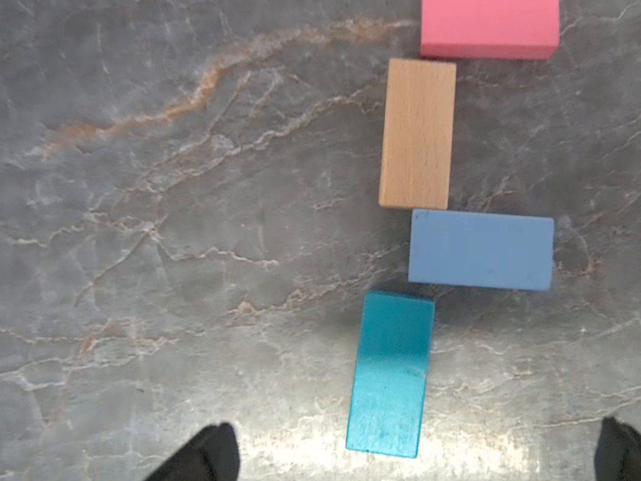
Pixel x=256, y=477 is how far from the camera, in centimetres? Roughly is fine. 20
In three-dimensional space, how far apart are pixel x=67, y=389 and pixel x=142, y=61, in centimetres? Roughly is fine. 14
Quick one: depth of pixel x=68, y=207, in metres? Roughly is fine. 0.21
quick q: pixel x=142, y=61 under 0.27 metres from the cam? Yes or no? Yes.
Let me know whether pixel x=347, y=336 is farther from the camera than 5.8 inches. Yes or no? Yes.
